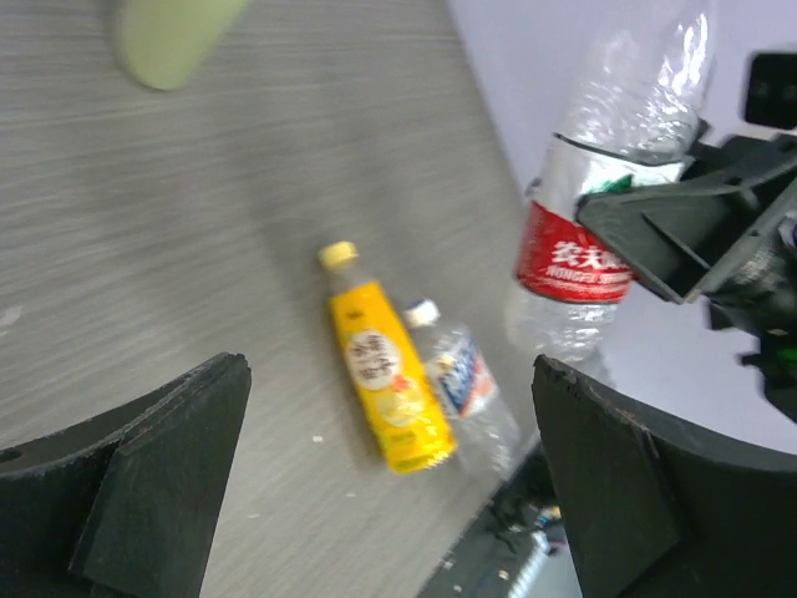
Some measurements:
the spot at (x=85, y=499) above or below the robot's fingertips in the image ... below
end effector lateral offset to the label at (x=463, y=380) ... right by 7 centimeters
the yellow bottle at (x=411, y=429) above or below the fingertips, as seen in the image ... below
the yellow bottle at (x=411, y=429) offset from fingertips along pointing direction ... 10 centimeters
